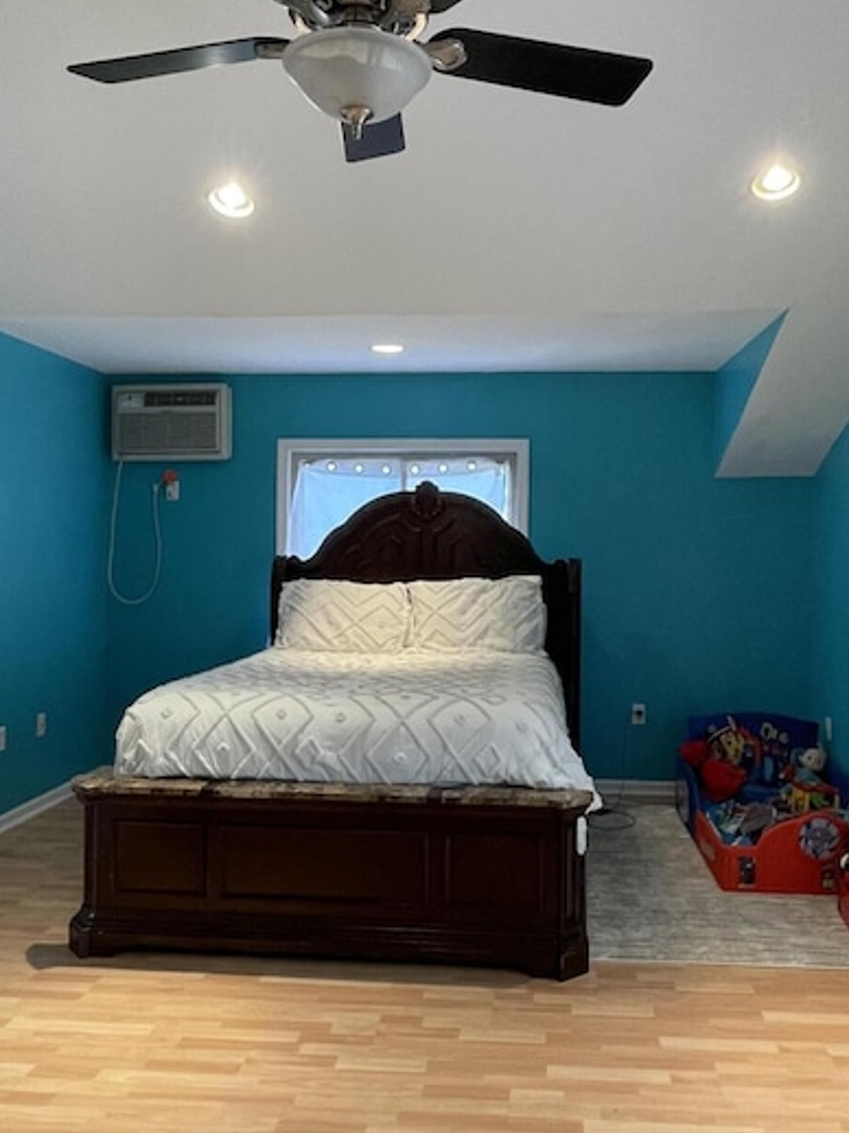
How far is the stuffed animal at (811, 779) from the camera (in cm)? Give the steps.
Edge pixels: (807, 747), (807, 814)
True span ≈ 29.1 cm
Apparent span = 814 − 747 = 67 px
Focal length ≈ 1070 px
Distance = focal length × true span ÷ apparent span = 1070 × 29.1 ÷ 67 = 464.7 cm
